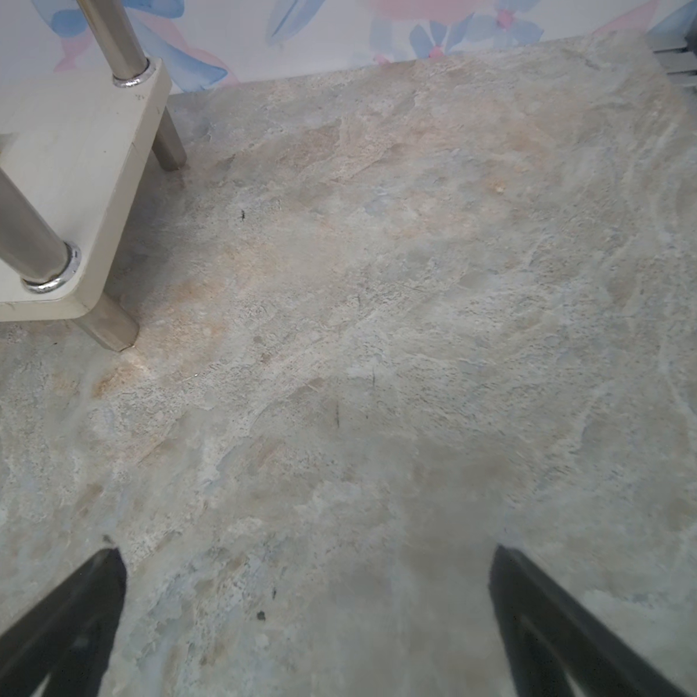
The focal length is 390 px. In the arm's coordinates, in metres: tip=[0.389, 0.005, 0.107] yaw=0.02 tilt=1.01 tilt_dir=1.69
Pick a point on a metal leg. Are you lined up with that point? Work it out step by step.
Metal leg: pixel (110, 325)
Spot straight below the gripper: (333, 582)
Offset right in the picture ≈ -0.127 m
Offset up in the picture ≈ 0.125 m
Picture right, in the arm's axes = (cos(yaw), sin(yaw)) = (cos(0.02), sin(0.02)) = (1.000, 0.020)
Picture up, in the arm's axes = (-sin(yaw), cos(yaw)) = (-0.020, 1.000)
Move = offset right × picture right + offset up × picture up = -0.127 × (1.000, 0.020) + 0.125 × (-0.020, 1.000) = (-0.130, 0.122) m
New position = tip + move = (0.389, 0.005) + (-0.130, 0.122) = (0.259, 0.127) m
Length of the move = √((-0.130)² + 0.122²) = 0.178 m
Lined up (within 0.02 m)? 0.178 ≥ 0.02, so no
